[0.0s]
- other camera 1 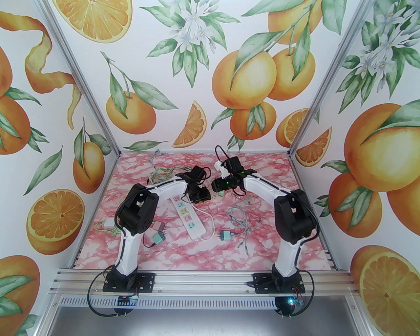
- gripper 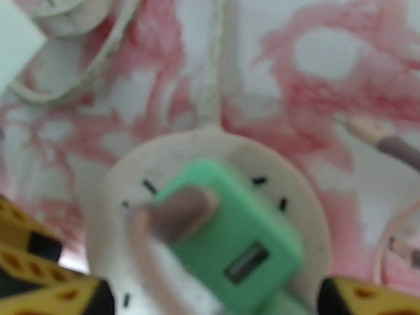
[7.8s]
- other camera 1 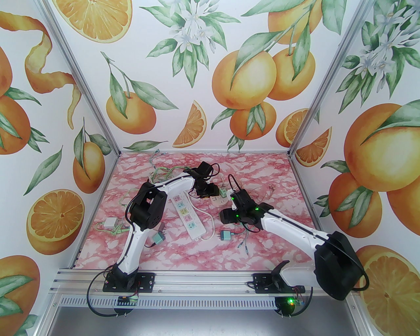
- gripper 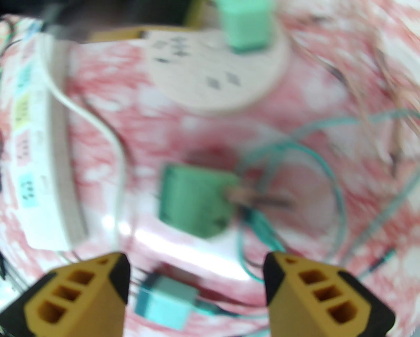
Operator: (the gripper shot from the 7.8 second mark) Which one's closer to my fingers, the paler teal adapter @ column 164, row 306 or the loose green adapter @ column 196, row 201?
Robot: loose green adapter
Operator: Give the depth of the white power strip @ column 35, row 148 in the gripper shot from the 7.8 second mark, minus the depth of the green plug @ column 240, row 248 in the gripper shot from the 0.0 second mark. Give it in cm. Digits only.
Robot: 4.6
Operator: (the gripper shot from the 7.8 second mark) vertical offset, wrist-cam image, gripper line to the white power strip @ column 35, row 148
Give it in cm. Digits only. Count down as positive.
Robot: -2.1
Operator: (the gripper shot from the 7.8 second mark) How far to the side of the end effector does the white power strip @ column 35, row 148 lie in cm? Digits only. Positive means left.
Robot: 15.2
